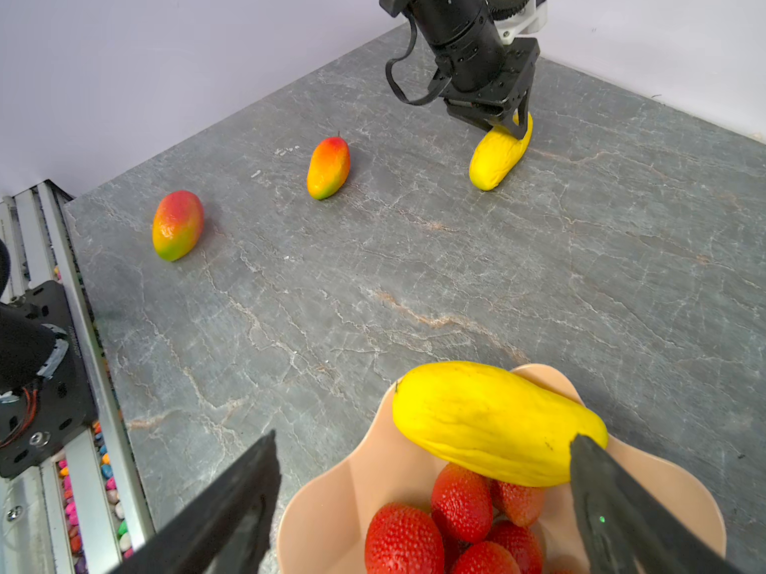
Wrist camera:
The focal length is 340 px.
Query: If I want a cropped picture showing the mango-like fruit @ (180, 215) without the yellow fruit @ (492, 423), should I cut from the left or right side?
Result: right
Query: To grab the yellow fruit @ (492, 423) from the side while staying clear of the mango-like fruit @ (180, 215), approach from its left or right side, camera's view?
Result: right
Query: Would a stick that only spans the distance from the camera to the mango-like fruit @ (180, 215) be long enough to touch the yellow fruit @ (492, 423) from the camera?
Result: yes
